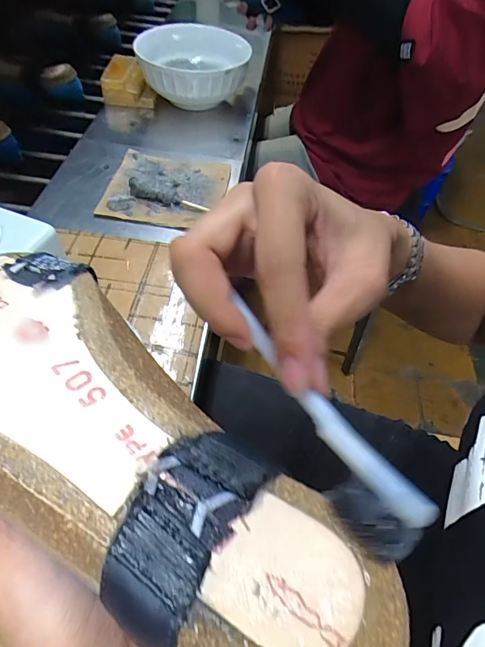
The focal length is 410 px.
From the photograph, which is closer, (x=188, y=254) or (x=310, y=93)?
(x=188, y=254)

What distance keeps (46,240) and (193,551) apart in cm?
26.5

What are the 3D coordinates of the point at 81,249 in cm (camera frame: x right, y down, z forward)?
(-17.4, -8.0, 43.9)

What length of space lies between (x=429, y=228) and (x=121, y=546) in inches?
75.52

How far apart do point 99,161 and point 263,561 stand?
0.551 m

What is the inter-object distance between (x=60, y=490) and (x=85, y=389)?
0.032 metres

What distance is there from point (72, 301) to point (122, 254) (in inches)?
11.67

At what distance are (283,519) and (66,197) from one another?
1.602 ft

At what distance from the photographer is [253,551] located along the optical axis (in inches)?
4.40

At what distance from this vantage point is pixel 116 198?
1.621 feet

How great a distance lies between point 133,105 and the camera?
25.86 inches

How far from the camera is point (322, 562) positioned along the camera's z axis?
0.110 metres

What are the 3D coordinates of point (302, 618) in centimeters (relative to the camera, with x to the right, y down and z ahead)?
(1.5, 7.3, 10.0)

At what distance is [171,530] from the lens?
0.112m

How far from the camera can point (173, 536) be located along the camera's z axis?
111 millimetres

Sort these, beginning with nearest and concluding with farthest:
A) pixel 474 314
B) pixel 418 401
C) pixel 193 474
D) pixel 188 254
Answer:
pixel 193 474, pixel 188 254, pixel 474 314, pixel 418 401

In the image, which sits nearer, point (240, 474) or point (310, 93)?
point (240, 474)

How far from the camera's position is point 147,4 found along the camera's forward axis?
1.005 meters

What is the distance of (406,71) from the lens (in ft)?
1.611

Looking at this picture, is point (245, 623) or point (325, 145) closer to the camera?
point (245, 623)

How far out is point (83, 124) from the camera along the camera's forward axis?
71.1 cm

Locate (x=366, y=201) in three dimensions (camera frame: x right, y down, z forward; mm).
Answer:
(245, -241, 805)

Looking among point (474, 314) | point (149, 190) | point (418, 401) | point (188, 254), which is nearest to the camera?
point (188, 254)
